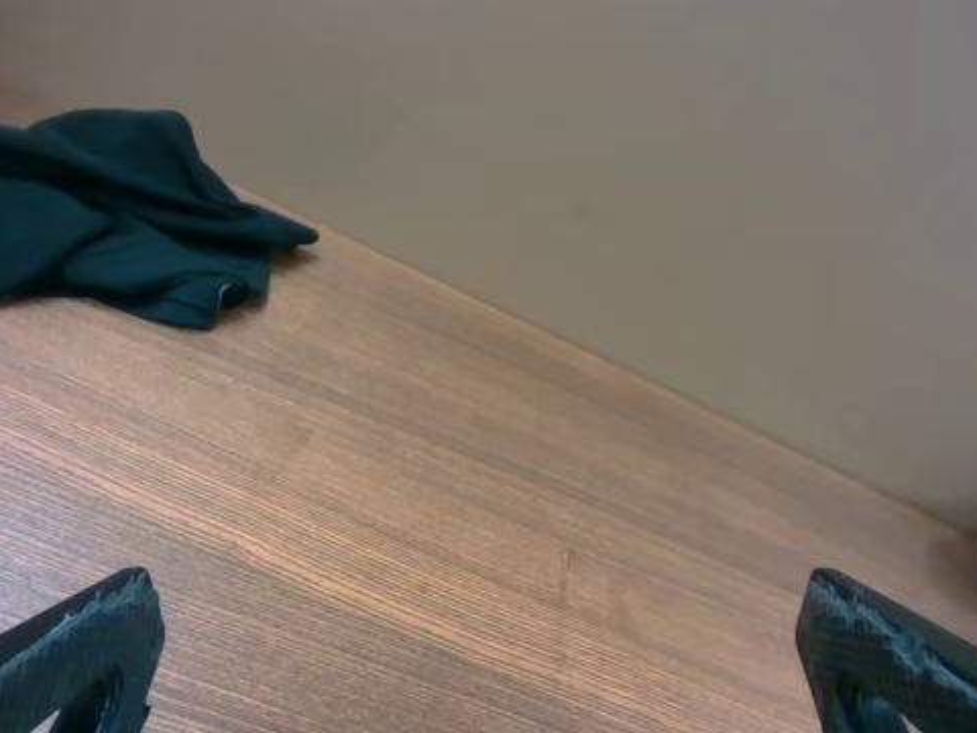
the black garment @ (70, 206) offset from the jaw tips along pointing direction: 328 millimeters
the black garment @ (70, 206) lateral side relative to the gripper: left
